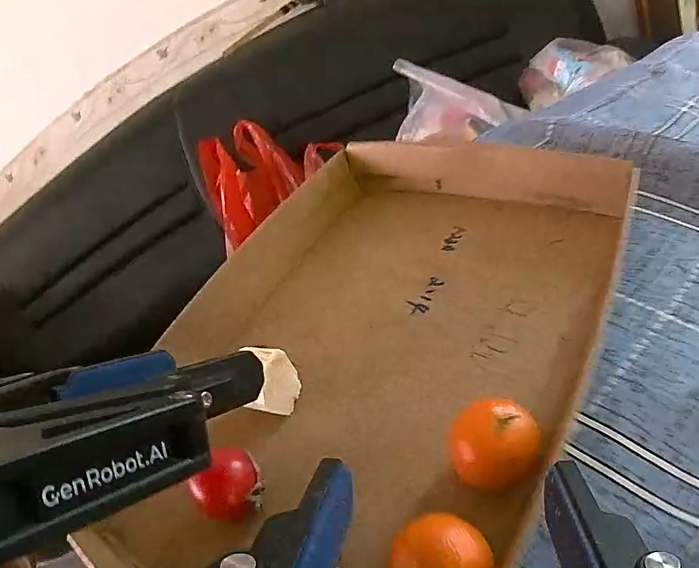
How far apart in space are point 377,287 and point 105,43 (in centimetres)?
127.8

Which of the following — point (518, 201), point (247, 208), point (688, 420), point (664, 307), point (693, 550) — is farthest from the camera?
point (247, 208)

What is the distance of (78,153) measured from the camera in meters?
1.206

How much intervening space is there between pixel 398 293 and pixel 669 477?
16.6cm

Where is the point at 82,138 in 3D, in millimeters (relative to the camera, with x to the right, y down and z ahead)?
(-768, -423, 1193)

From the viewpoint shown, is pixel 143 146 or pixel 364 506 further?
pixel 143 146

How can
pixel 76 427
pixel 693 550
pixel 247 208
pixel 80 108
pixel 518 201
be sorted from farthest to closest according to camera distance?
pixel 80 108 > pixel 247 208 > pixel 518 201 > pixel 693 550 > pixel 76 427

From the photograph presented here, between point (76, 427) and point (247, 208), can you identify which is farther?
point (247, 208)

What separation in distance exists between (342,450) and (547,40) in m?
1.151

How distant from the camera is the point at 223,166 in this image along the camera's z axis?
0.952 metres

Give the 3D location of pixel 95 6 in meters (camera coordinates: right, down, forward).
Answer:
(-0.729, -0.766, 1.052)

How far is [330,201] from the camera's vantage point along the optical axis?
343mm

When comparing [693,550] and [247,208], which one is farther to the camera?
[247,208]

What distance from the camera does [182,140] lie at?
105.1 cm

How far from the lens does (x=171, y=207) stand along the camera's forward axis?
1097 mm

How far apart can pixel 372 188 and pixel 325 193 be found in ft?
0.120

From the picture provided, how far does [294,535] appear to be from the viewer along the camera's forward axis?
0.086 metres

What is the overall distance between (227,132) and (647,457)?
3.472 ft

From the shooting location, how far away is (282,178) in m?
0.993

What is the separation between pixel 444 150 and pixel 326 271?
10.8 cm

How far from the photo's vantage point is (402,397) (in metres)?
0.215

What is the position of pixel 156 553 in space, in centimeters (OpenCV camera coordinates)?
(-10.1, 12.5, 20.0)

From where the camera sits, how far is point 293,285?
306 mm
